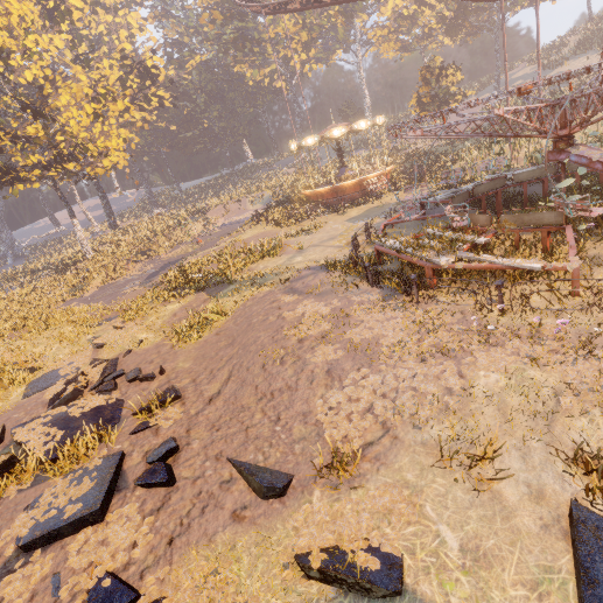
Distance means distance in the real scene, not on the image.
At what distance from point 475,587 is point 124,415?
780 centimetres

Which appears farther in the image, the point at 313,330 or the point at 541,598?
the point at 313,330

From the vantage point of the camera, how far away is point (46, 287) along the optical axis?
29.6 meters

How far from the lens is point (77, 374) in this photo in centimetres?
1151

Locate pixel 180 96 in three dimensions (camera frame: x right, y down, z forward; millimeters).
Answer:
(-20443, -34596, 64685)

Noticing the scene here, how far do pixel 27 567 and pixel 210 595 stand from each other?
3.19 m

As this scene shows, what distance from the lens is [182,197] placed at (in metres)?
76.7

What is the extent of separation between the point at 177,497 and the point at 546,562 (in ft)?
16.4

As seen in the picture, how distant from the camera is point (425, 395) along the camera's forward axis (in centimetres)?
611

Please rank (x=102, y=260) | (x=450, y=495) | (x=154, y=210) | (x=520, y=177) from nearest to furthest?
1. (x=450, y=495)
2. (x=520, y=177)
3. (x=102, y=260)
4. (x=154, y=210)

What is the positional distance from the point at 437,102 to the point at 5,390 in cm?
4198

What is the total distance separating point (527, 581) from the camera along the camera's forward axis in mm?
3552

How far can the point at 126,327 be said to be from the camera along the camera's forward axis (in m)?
14.2

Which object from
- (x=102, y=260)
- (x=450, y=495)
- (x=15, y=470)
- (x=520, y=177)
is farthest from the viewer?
(x=102, y=260)

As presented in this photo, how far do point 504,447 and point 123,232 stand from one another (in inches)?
1887

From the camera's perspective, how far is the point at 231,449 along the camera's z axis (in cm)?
658

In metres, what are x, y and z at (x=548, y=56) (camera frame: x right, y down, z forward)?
(32.30, -31.87, 49.03)

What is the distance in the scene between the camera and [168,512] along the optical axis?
566 cm

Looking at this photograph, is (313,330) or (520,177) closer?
(313,330)

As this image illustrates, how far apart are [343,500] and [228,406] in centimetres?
369

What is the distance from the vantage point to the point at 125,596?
14.8 ft

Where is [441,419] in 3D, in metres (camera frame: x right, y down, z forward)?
(2.11, 1.78, 5.52)
